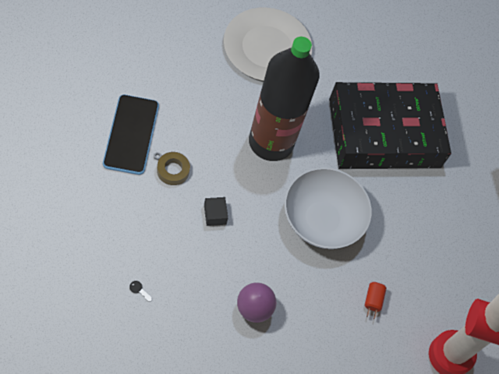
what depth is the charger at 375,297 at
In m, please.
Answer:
1.49 m
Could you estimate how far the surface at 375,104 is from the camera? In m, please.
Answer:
1.62 m
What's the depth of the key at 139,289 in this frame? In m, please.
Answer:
1.46 m
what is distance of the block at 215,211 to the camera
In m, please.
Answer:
1.51 m
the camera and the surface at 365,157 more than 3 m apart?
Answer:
No
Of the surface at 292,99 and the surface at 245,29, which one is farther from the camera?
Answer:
The surface at 245,29
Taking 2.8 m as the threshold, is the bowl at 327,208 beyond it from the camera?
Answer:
No
